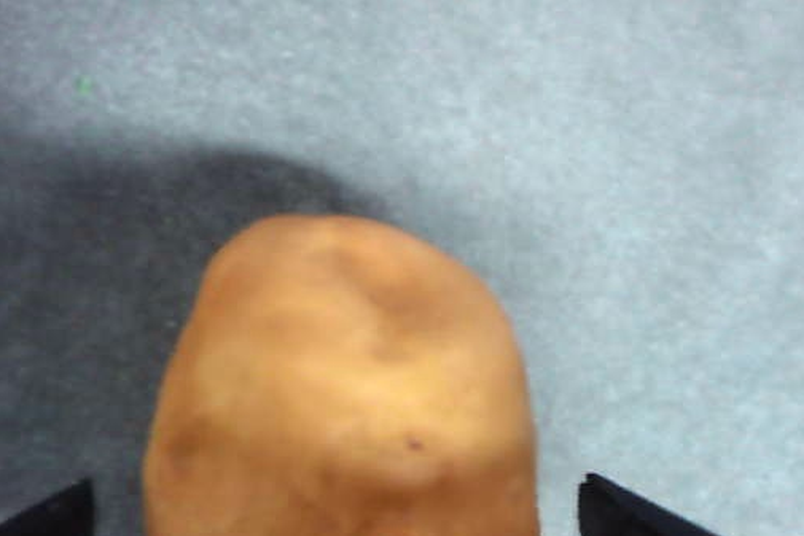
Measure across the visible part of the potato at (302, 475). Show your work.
Real size ≈ 5.8 cm
Endpoints: (142, 475), (535, 475)
Size in pixels = 535 - 142 = 393 px
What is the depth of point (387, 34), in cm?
13.1
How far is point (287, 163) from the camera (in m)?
0.134
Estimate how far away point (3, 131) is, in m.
0.126
